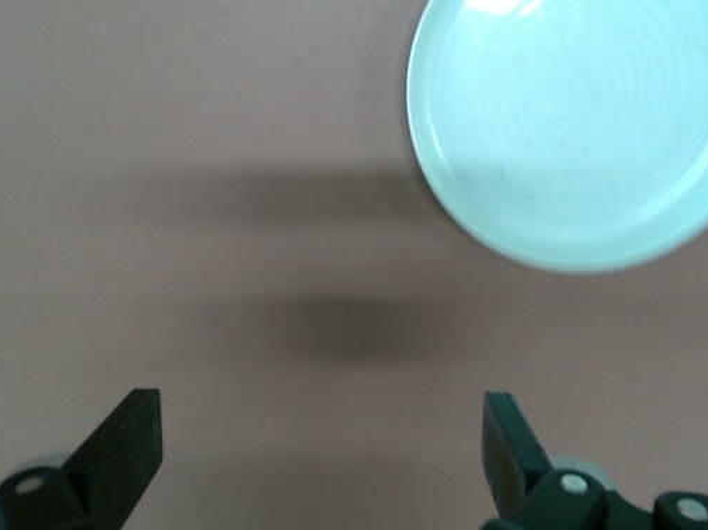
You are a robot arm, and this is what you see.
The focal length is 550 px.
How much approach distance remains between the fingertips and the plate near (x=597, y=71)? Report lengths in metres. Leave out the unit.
0.123
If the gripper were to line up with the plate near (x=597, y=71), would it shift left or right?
right
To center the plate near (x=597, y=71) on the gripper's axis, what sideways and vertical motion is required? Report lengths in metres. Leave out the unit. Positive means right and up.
(0.131, 0.116)
